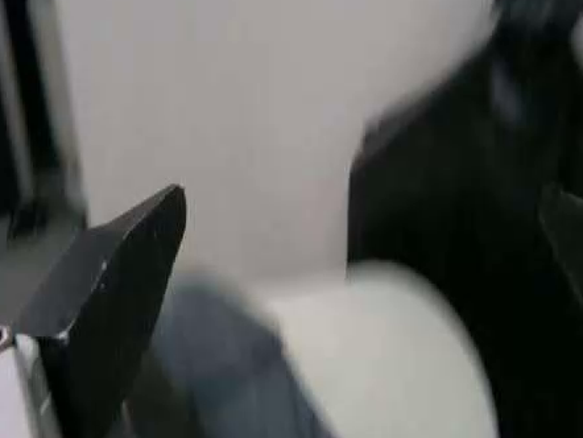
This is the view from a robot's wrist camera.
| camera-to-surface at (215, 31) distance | 56.9 centimeters |
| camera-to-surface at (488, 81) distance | 35.4 centimeters |
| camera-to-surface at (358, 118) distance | 47.7 centimeters |
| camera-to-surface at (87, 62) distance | 76.5 centimeters |
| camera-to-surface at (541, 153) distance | 34.3 centimeters |
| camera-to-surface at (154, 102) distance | 68.2 centimeters |
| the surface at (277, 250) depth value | 60.3 centimeters |
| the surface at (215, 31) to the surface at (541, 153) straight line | 41.0 centimeters |
